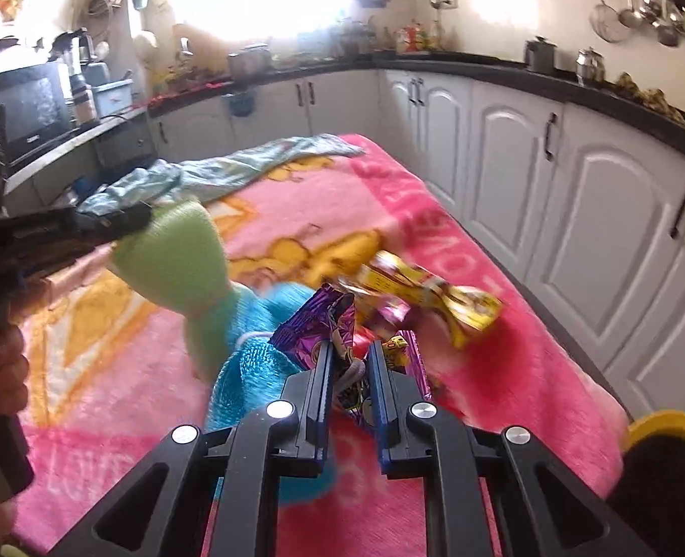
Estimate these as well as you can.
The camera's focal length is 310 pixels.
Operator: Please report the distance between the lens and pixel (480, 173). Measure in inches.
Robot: Roughly 37.7 inches.
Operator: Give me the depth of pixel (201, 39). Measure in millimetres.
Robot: Around 1378 millimetres.
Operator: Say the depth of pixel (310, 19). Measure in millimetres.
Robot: 1531 millimetres.
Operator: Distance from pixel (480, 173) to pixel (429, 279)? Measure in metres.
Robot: roughly 0.894 metres
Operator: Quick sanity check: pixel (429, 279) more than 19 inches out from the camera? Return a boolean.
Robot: False
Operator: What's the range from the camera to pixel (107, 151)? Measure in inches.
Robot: Somewhere near 48.3 inches.
